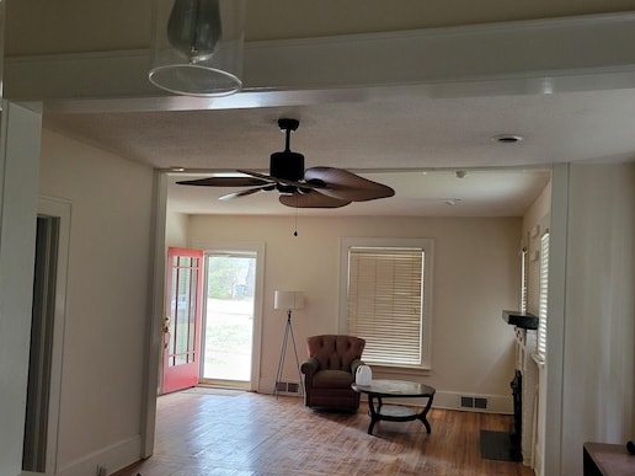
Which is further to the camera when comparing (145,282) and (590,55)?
(145,282)

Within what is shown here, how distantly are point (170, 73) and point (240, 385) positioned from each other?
794 cm

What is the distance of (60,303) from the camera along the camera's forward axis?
12.7ft

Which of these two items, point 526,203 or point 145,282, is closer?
point 145,282

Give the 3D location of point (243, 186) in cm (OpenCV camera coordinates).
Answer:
(-46, -32, 358)

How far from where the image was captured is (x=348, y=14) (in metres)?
1.41

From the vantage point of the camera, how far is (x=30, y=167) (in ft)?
5.38

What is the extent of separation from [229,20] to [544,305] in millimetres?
4378

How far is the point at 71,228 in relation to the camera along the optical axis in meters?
3.97

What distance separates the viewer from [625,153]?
151 inches

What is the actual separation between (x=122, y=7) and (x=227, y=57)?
802mm

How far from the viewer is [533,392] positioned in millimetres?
5212

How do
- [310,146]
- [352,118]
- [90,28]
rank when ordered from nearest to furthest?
[90,28] < [352,118] < [310,146]

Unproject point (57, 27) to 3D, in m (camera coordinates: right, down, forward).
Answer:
(-0.71, -0.57, 1.59)

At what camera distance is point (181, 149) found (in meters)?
4.18

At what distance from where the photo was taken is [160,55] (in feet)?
2.99

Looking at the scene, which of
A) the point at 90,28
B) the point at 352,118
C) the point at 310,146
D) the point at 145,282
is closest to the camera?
the point at 90,28

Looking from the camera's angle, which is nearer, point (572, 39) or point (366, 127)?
point (572, 39)

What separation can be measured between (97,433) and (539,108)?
147 inches

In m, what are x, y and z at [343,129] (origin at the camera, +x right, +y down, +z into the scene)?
(0.16, -0.64, 3.50)

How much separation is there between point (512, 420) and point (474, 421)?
0.46 meters

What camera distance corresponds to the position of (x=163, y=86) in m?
0.98

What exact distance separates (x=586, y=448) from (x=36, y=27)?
319 cm
